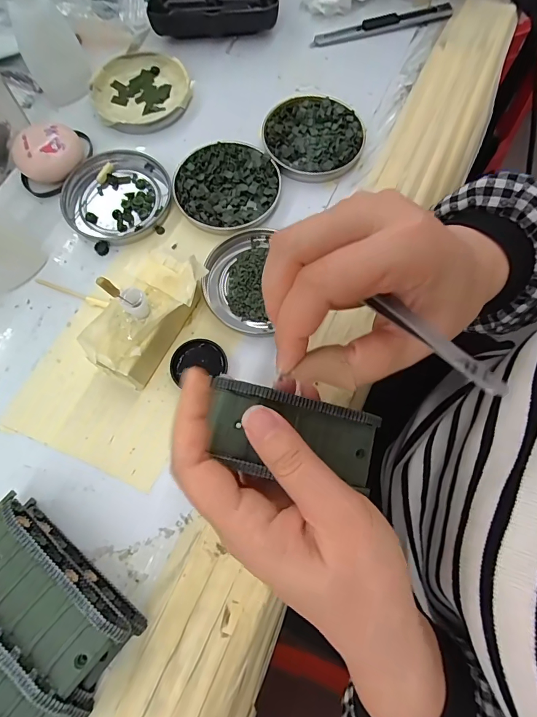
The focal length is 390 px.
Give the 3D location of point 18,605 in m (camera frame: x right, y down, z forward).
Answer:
(-0.123, 0.121, 0.193)

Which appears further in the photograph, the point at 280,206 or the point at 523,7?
the point at 523,7

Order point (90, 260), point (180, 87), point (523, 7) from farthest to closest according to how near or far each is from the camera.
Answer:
point (523, 7)
point (180, 87)
point (90, 260)

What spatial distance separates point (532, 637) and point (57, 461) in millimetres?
252

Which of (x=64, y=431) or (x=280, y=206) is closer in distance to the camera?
(x=64, y=431)

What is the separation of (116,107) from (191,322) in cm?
20.8

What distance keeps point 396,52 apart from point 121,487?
16.70 inches

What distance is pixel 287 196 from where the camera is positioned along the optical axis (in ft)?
0.98

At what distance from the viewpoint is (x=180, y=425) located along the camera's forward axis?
0.17 metres

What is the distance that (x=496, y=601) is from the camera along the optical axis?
0.17 meters

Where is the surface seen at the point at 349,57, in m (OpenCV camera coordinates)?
(0.071, -0.264, 0.344)

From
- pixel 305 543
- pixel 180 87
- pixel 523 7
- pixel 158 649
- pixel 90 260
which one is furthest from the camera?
pixel 523 7

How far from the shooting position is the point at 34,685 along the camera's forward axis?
7.04 inches

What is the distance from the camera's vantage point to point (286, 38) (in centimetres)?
35.2

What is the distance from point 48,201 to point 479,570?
36.3 centimetres

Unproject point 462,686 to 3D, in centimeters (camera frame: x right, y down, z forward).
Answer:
(9.9, 16.6, 19.9)

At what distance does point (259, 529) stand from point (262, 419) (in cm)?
4.5

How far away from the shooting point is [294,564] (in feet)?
0.51

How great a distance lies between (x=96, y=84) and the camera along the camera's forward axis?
1.078 ft

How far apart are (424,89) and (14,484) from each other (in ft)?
1.39

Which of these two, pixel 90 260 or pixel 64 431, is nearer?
pixel 64 431

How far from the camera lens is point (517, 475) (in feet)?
0.62

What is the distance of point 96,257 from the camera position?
284mm
